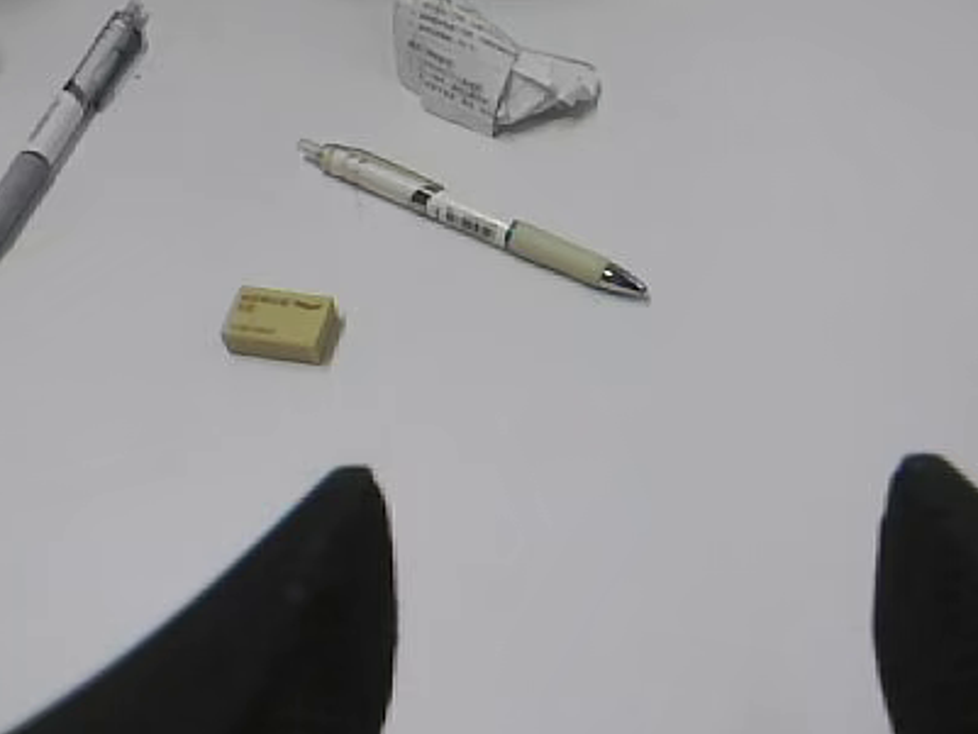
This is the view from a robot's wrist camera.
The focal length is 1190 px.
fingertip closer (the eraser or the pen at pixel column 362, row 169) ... The eraser.
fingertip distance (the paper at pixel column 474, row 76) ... 0.364 m.
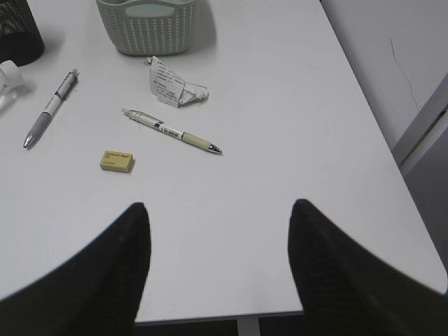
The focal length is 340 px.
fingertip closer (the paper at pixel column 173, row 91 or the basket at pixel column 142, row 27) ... The paper.
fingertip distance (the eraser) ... 0.304 m.
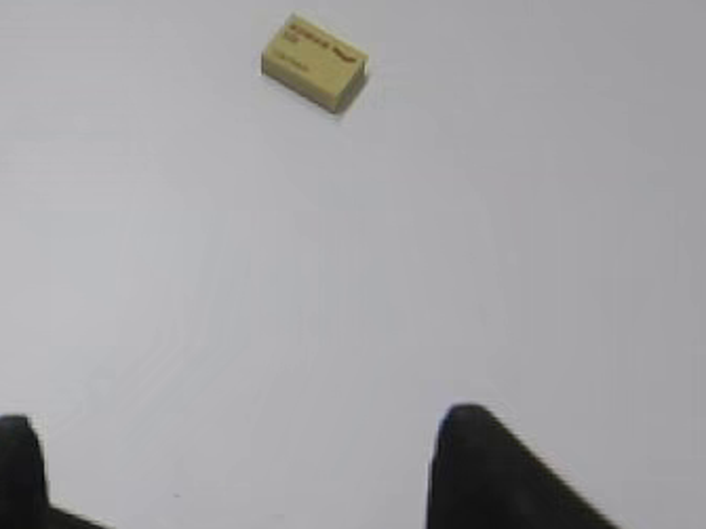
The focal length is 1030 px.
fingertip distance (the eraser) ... 0.260 m.
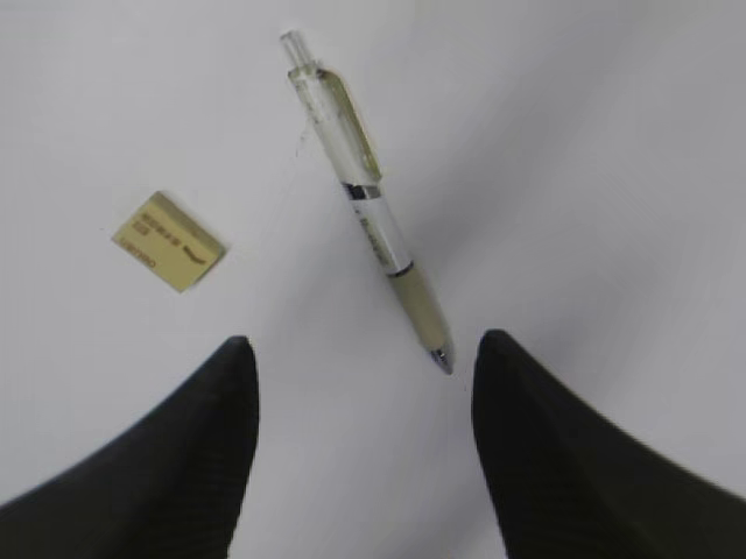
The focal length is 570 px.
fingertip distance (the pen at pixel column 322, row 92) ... 0.110 m.
